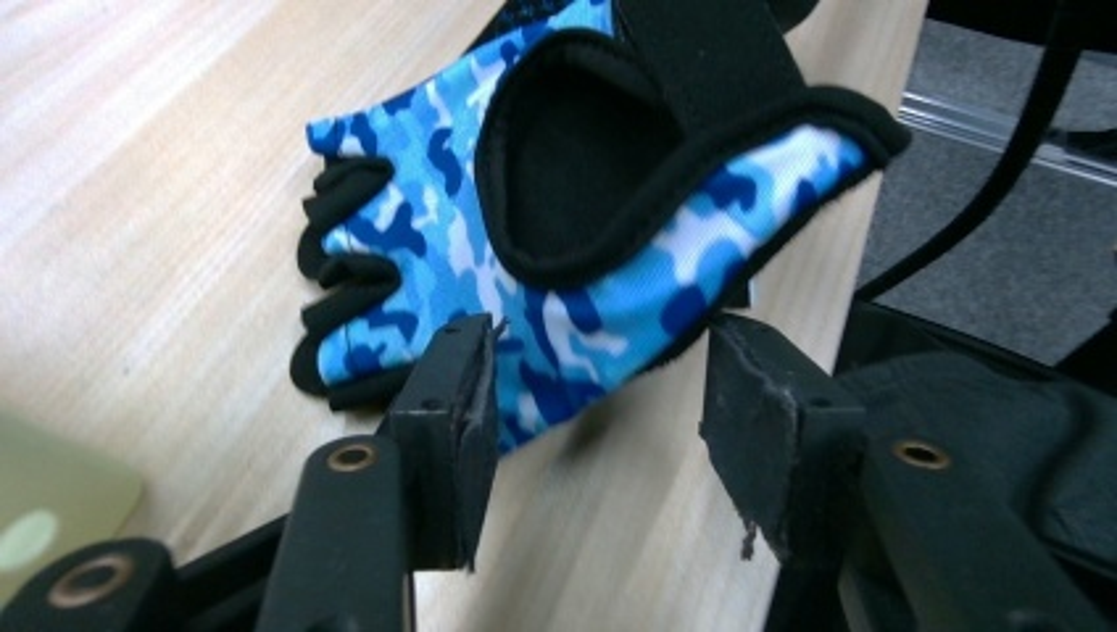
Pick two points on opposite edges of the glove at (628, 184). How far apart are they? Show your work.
Actual span ≈ 11.1 cm
Edges: (306, 336), (831, 90)
Span in the image = √((831 − 306)² + (336 − 90)²) = 580 px
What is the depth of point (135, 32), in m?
0.175
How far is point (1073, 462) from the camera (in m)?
0.204
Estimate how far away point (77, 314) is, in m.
0.130
